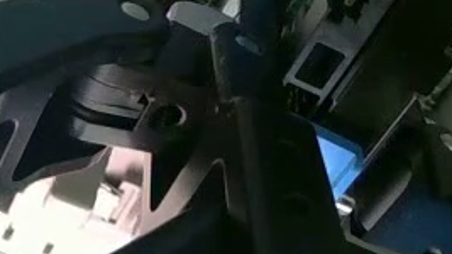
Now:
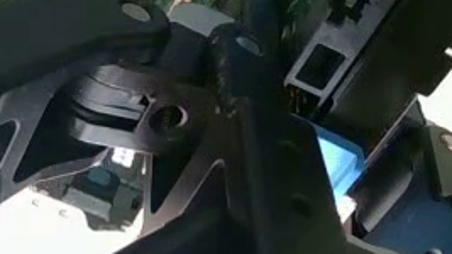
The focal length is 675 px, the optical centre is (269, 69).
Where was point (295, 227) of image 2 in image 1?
on the gripper
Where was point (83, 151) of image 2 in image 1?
on the gripper
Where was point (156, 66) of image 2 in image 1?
on the gripper
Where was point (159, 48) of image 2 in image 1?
on the gripper
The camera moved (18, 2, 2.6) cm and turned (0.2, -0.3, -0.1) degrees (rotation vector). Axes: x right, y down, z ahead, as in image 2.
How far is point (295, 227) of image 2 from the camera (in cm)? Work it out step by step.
Same point in image 1: it moves with the camera, so can't triangulate
Estimated depth ≈ 7.8 cm
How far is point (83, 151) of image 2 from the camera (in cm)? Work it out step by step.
Same point in image 1: it moves with the camera, so can't triangulate
Estimated depth ≈ 10.7 cm
